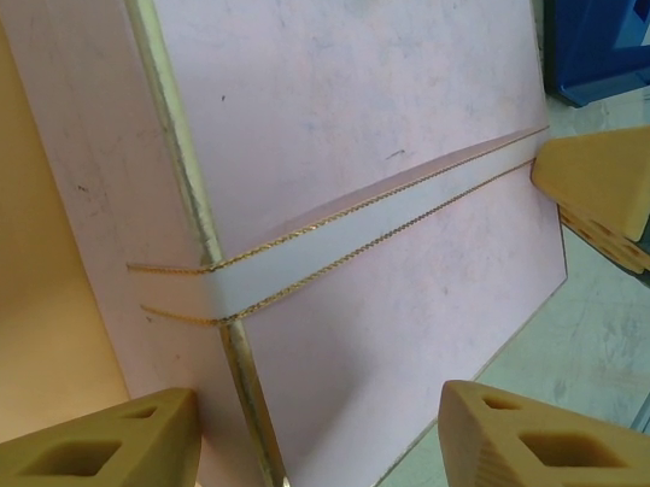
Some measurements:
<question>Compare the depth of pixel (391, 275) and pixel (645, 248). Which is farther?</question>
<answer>pixel (645, 248)</answer>
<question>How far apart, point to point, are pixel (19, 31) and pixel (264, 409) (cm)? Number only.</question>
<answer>9.7</answer>
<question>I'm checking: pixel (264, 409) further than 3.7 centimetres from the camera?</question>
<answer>Yep.</answer>
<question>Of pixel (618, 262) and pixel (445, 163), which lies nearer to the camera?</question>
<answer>pixel (445, 163)</answer>
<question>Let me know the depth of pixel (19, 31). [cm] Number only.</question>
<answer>10.0</answer>
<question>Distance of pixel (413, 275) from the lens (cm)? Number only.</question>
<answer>11.0</answer>
